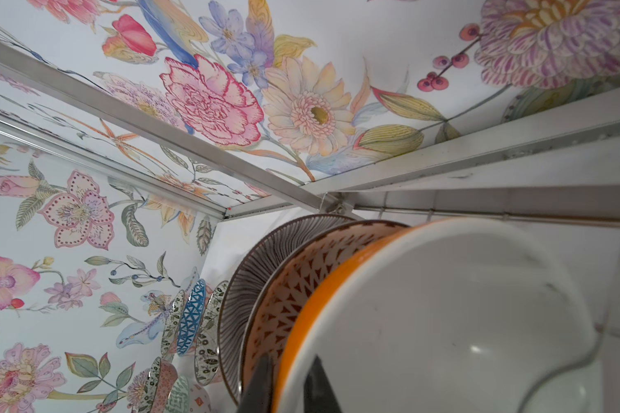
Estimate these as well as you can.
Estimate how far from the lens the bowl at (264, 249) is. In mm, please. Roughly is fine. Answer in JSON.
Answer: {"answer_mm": 142}
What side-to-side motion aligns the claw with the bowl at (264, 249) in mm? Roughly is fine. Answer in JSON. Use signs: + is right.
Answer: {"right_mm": -9}
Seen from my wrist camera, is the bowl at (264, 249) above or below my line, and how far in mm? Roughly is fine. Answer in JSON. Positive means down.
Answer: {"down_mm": -7}
